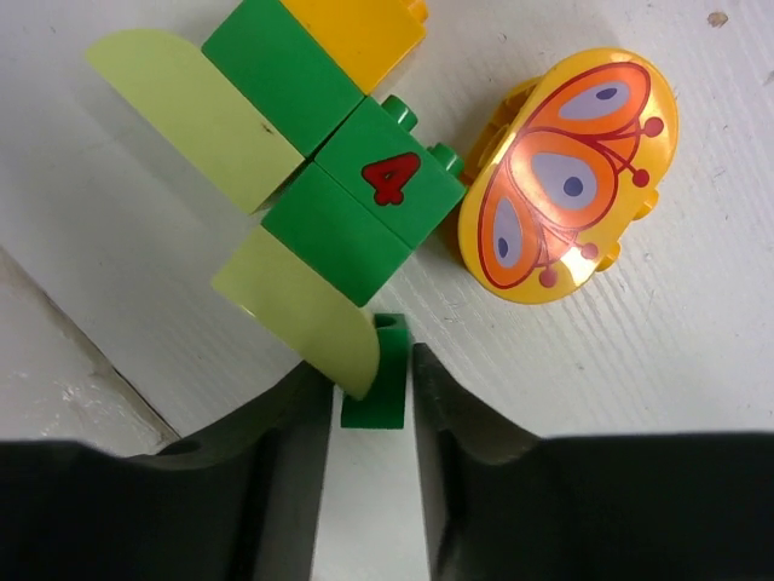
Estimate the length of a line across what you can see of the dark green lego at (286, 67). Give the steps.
Actual span ≈ 1.9 cm
Opposite edges: (252, 102), (314, 41)
Span in pixels = √((314 − 252)² + (102 − 41)²) = 87 px
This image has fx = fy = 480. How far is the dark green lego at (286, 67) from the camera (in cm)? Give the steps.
Depth = focal length × actual span / span in pixels = 480 × 1.9 / 87 = 10.5 cm
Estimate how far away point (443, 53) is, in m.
0.133
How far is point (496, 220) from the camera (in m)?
0.114
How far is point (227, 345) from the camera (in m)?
0.150
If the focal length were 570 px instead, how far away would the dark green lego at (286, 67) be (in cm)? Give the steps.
Depth = focal length × actual span / span in pixels = 570 × 1.9 / 87 = 12.4 cm
